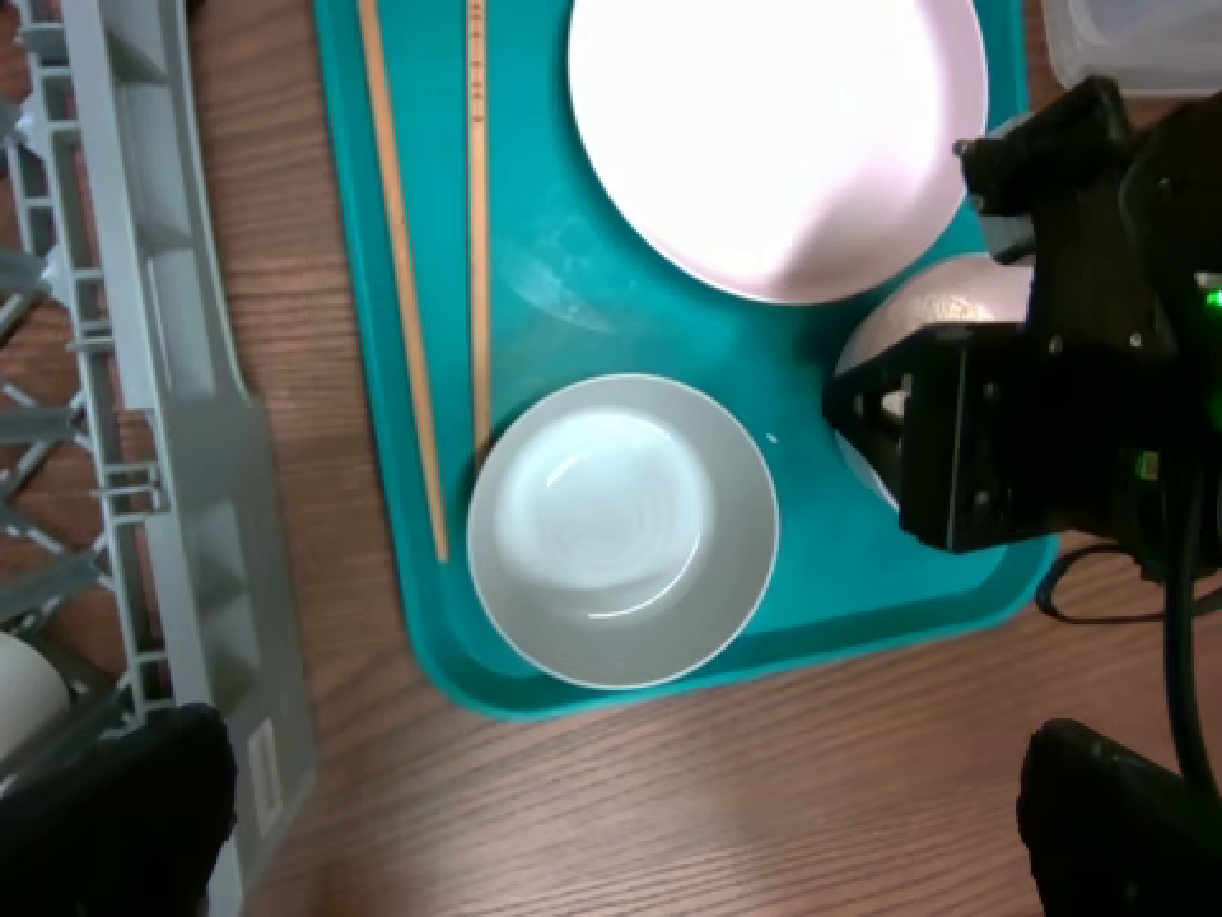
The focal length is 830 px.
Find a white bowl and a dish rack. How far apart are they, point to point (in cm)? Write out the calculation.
White bowl: at (625, 520), depth ~ 35.6 cm
Dish rack: at (189, 497), depth ~ 23.9 cm
Difference across the image ~ 12.6 cm
Depth difference = 35.6 - 23.9 = 11.7 cm
Distance = sqrt(difference across the image**2 + depth difference**2) = sqrt(12.6**2 + 11.7**2) = 17.2 cm
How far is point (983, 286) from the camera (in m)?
0.317
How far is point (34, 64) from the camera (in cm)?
28.5
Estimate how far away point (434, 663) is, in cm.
33.6
